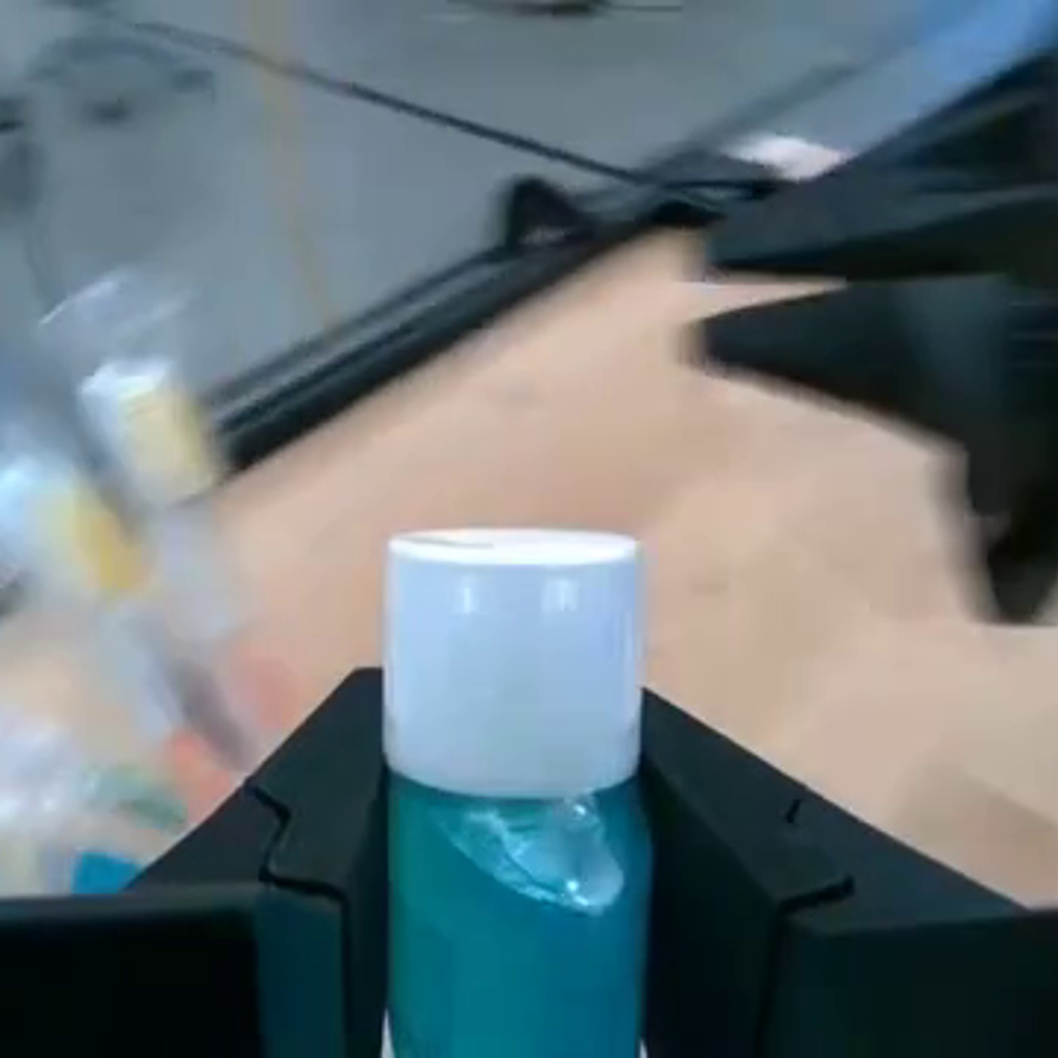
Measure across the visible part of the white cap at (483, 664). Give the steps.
Actual size ≈ 2.2 cm
Endpoints: (386, 664), (642, 664)
Apparent size = 642 - 386 = 256 px
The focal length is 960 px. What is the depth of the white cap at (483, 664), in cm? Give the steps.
Distance from the camera = focal length × actual size / apparent size = 960 × 2.2 / 256 = 8.2 cm
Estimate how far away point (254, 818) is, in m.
0.071
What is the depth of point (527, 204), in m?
0.589
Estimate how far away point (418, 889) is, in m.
0.078
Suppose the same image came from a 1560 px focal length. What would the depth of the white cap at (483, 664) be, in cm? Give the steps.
Distance from the camera = focal length × actual size / apparent size = 1560 × 2.2 / 256 = 13.4 cm
